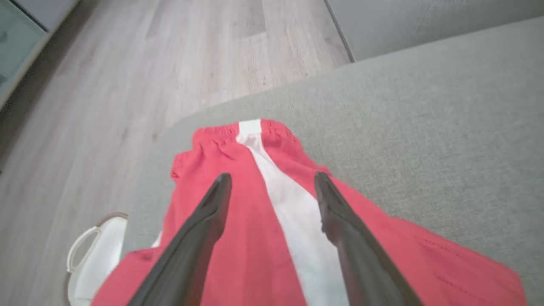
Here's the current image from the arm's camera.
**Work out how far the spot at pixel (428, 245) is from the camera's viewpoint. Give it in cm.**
About 13.2cm

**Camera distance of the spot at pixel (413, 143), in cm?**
About 17.8cm

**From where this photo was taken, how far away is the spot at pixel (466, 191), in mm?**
About 149mm

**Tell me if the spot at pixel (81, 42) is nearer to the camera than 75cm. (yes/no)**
No

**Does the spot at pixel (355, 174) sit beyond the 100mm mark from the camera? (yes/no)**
Yes

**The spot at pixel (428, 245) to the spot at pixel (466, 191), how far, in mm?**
About 57mm

